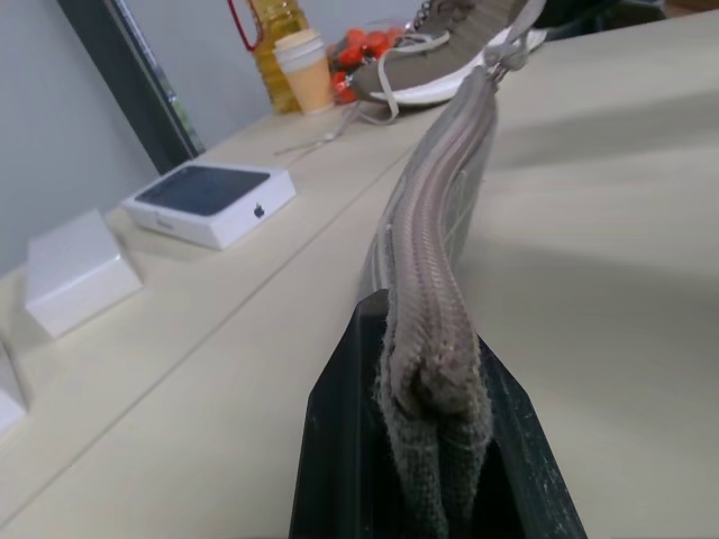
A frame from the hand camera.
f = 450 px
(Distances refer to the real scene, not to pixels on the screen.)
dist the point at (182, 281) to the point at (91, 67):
757 mm
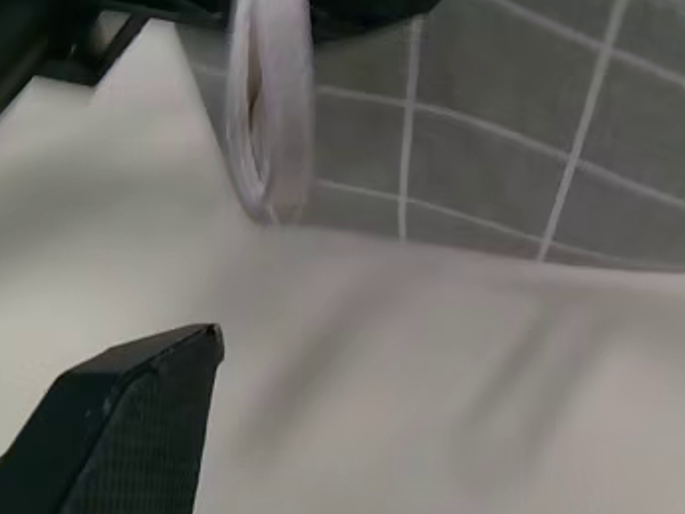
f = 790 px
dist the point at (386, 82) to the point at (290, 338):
85 mm
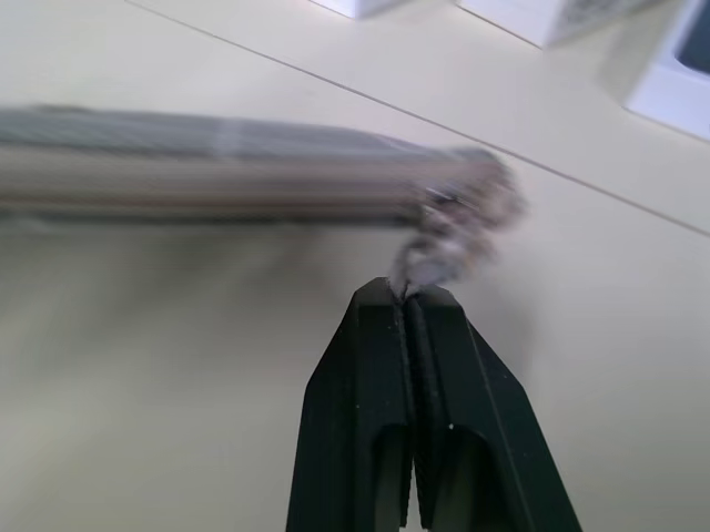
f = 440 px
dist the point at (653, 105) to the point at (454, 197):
220 mm
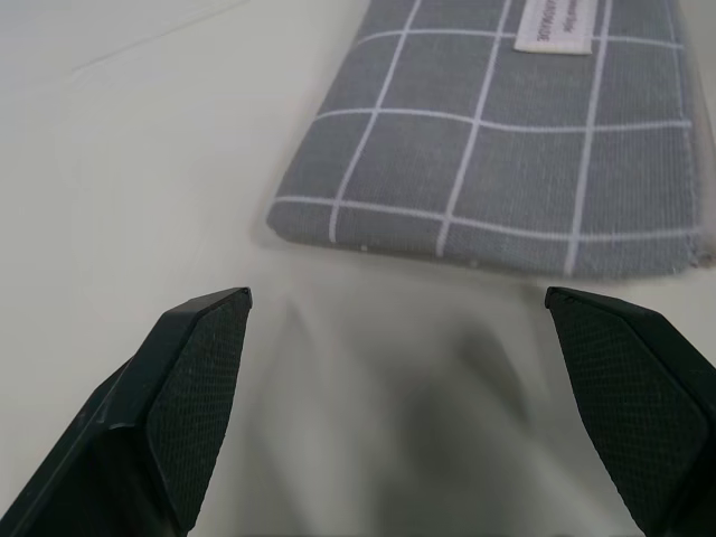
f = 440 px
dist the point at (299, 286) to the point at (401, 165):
47 mm
